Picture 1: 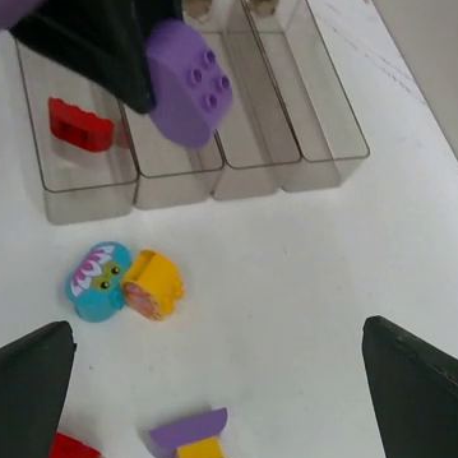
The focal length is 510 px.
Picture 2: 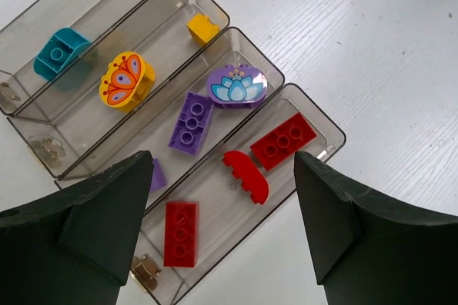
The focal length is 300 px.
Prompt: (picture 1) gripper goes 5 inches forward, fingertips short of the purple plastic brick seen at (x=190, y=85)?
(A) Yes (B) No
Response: A

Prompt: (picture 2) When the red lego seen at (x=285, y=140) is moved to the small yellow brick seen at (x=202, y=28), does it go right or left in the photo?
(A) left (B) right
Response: A

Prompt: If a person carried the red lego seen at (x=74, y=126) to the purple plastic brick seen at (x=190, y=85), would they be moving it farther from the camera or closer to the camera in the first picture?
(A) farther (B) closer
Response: B

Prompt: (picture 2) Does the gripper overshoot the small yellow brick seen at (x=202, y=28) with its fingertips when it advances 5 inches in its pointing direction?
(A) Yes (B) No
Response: B

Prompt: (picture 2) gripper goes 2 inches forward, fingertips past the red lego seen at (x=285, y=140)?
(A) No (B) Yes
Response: A

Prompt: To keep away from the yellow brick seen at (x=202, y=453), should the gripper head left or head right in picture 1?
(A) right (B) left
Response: A

